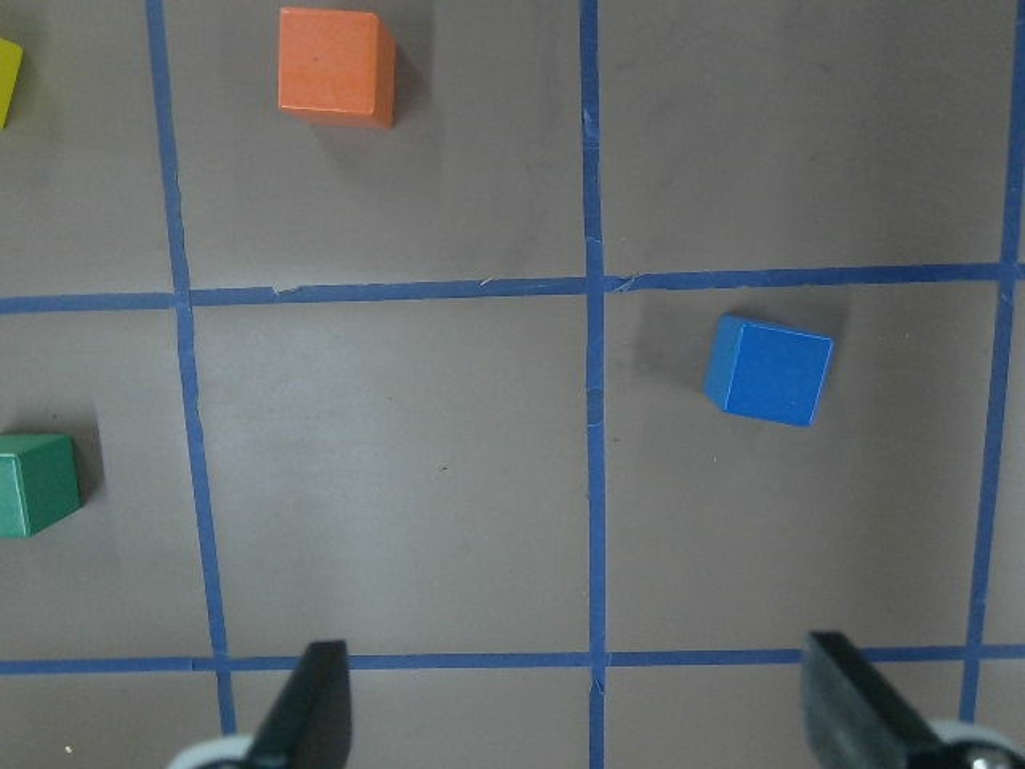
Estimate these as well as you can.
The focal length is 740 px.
**Question:** Picture the camera frozen in place: which way must the blue block seen at (x=766, y=372) move to reach the horizontal centre of the image?
**Answer:** left

**Question:** For grasp planning: is the width of the blue block seen at (x=766, y=372) less than 90 millimetres?
**Answer:** yes

**Question:** Measured from the camera's view, what's the offset of the green block seen at (x=37, y=463) from the blue block seen at (x=766, y=372) in left/right, up/down and forward/back? In mm, please. Use signs: + is right and up and forward.
**Answer:** -409, -52, 39

